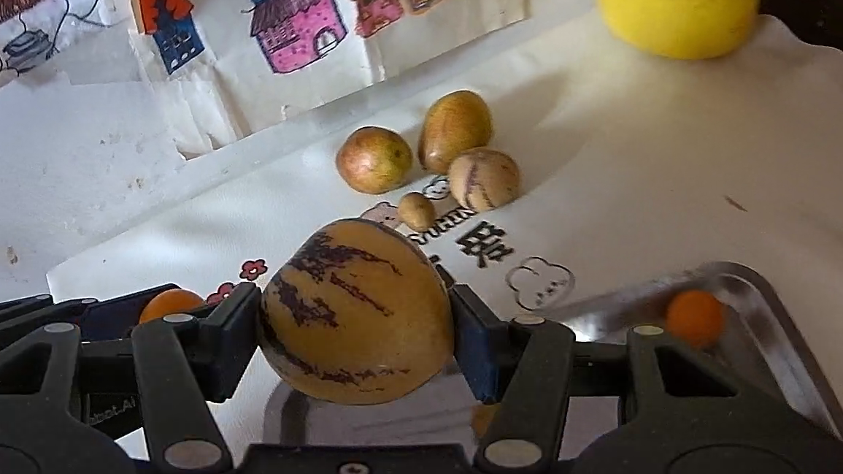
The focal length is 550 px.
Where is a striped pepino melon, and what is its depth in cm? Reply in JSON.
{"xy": [358, 320], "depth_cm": 11.4}
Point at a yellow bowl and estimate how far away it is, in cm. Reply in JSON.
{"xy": [677, 14], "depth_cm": 40.3}
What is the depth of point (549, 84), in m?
0.489
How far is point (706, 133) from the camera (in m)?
0.378
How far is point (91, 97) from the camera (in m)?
0.416
